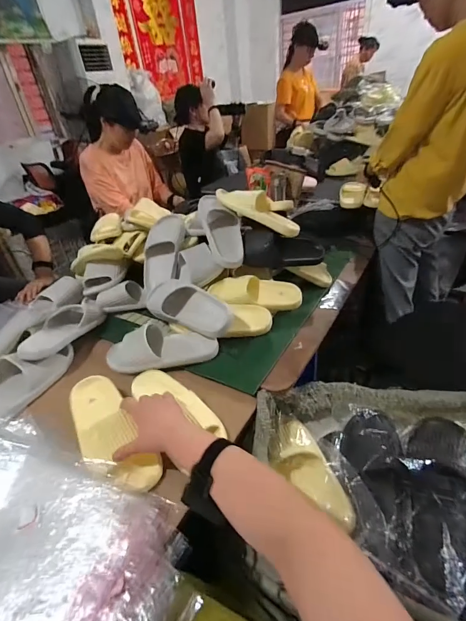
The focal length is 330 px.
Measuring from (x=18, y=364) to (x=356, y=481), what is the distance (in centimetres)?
74.0

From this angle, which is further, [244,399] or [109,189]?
[109,189]

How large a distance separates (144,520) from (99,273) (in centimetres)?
76.6

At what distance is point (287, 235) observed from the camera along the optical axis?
0.887m

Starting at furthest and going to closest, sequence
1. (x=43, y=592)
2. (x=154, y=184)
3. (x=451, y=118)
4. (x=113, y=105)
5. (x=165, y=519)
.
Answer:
(x=154, y=184) > (x=113, y=105) > (x=451, y=118) > (x=165, y=519) > (x=43, y=592)

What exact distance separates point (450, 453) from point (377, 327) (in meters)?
0.854

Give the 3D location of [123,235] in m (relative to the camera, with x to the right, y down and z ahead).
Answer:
(-0.379, -0.258, 1.124)

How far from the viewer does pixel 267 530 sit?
36.8 cm

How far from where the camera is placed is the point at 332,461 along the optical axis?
0.644 metres

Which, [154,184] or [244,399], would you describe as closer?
[244,399]

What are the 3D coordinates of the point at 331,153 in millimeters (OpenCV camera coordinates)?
(632, -1015, 2095)

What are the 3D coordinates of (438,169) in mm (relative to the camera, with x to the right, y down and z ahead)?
(635, -437, 1005)

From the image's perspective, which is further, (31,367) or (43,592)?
(31,367)

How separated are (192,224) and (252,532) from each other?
2.668 feet

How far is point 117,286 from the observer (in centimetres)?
94.3

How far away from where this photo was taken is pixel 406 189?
1.113 metres

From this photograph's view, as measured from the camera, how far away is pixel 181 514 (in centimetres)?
49.3

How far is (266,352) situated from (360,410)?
0.237m

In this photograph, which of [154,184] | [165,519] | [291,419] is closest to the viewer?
[165,519]

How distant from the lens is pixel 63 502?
0.464 metres

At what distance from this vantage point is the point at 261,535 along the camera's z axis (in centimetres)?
36.8

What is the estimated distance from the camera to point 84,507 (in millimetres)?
456

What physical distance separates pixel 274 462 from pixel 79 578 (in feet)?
1.174
